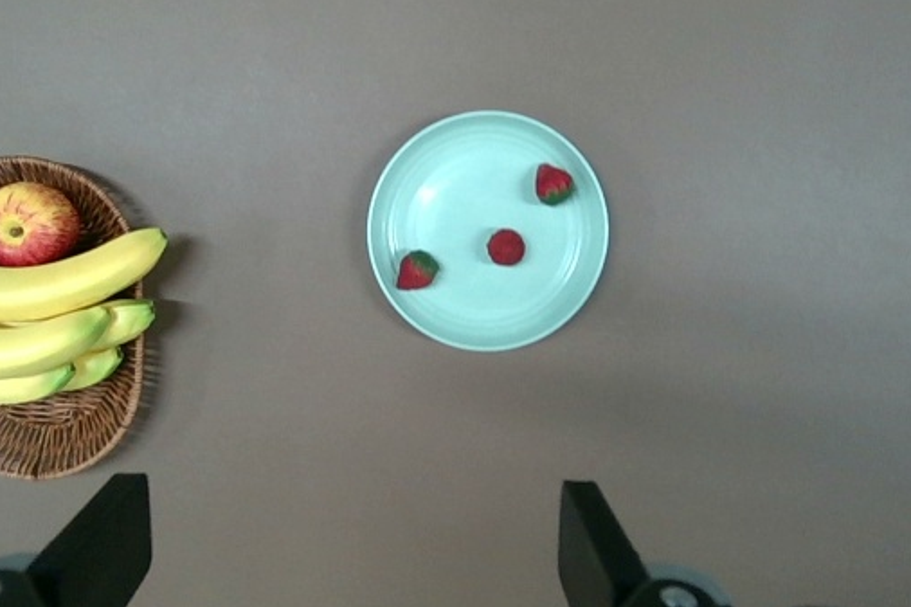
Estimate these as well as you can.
Q: Do I correct left or right to get aligned with the round red textured strawberry seen at (508, 247)? Answer in a sentence.
A: Relative to the end effector, the round red textured strawberry seen at (508, 247) falls on the right.
Q: Please report the up or down distance, in the wrist camera image, between the gripper's pointing line and the round red textured strawberry seen at (508, 247). Answer in a sentence.
A: Looking through the wrist camera, the vertical separation between the gripper's forward line and the round red textured strawberry seen at (508, 247) is 0.033m up.
